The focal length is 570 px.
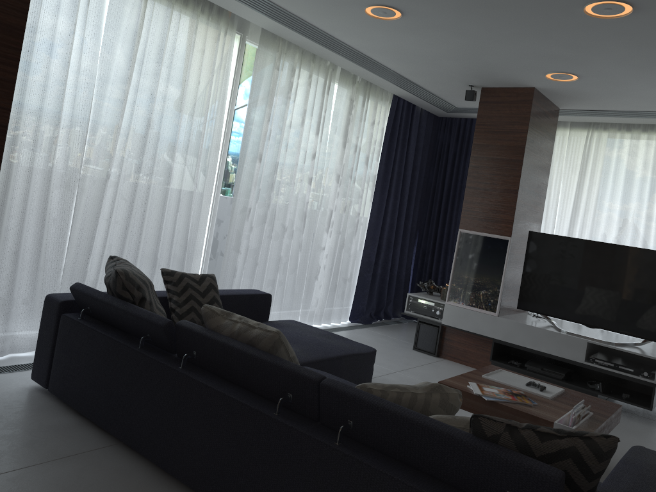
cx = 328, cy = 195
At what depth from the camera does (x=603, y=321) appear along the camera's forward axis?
4.60 metres

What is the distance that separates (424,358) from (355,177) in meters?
1.93

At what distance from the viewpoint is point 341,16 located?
401cm

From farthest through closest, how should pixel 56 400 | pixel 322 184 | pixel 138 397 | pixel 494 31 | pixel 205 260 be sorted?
1. pixel 322 184
2. pixel 205 260
3. pixel 494 31
4. pixel 56 400
5. pixel 138 397

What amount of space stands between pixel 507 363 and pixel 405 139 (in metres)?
2.76

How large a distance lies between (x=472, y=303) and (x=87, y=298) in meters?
3.39

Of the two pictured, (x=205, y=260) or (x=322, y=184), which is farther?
(x=322, y=184)

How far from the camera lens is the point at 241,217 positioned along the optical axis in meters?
4.71

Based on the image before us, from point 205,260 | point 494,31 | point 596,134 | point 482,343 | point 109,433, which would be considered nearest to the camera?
point 109,433

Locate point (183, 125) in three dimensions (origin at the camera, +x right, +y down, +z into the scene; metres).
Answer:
(-1.09, -0.53, 4.25)

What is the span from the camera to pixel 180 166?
4248 millimetres

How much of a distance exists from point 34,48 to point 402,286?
4816 mm

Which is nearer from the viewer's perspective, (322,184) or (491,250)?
(491,250)

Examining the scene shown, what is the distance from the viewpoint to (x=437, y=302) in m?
5.40

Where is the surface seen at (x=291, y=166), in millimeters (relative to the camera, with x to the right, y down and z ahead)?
(-333, -259, 5116)

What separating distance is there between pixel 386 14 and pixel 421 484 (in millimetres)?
2971

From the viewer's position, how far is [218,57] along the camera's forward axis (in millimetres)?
4390

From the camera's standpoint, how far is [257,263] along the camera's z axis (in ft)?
16.0

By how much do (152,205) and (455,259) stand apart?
2.75 metres

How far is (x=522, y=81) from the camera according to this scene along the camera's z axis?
192 inches

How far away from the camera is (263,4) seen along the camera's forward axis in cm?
401

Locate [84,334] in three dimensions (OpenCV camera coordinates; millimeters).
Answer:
(-1198, 681, 2782)

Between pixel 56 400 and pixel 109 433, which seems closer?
pixel 109 433
